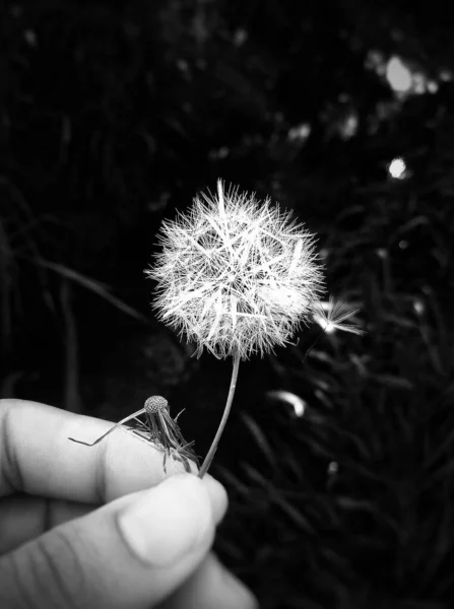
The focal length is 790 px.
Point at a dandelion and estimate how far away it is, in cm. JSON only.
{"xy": [236, 279], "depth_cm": 13.7}
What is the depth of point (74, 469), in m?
0.160
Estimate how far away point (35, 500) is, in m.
0.163
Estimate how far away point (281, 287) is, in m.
0.137
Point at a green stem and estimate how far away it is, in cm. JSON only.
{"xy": [222, 419], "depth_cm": 13.0}
